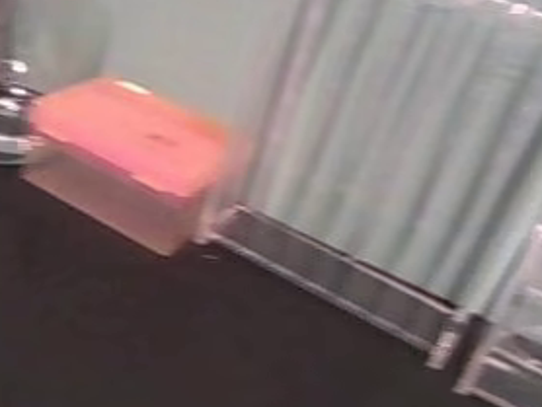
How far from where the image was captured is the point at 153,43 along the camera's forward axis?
50.6cm

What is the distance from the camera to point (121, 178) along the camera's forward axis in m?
0.429

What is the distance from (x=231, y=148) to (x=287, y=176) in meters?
0.050

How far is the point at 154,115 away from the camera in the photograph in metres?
0.472

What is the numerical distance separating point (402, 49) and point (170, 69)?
0.505 ft

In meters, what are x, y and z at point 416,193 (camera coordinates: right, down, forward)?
(0.082, -0.006, 0.468)

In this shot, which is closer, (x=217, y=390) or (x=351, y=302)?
(x=217, y=390)

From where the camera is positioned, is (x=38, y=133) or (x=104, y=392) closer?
(x=104, y=392)

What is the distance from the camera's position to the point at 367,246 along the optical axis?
1.619 feet

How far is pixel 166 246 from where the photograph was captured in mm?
435

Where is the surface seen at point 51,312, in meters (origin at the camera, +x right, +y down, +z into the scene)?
(-0.107, 0.053, 0.364)

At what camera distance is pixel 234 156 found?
470mm

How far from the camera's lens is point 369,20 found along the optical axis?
1.442 feet

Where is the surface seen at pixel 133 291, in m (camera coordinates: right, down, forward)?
(-0.073, 0.046, 0.400)

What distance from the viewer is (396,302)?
46.3 cm

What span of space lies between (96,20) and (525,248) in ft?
0.999

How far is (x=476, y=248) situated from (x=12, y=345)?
270mm

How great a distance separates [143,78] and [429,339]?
24.7cm

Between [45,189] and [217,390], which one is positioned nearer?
[217,390]

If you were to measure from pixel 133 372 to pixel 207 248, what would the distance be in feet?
0.409

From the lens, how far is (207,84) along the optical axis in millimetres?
502
